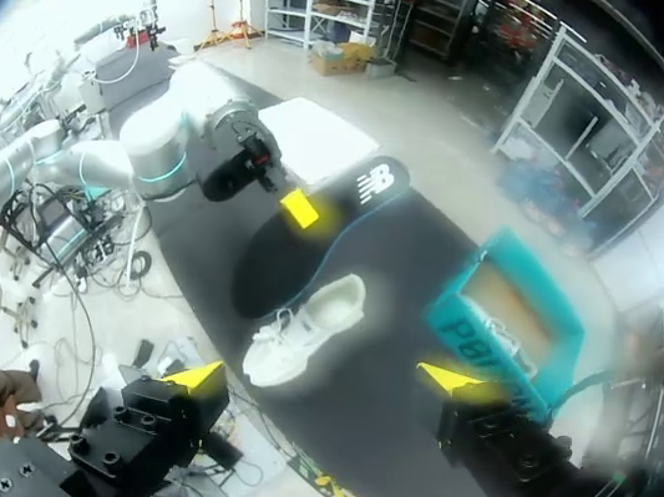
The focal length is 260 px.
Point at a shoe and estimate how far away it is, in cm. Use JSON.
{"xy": [304, 333], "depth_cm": 41.4}
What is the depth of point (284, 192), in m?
0.277
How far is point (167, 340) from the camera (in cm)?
119.7
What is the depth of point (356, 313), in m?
0.547
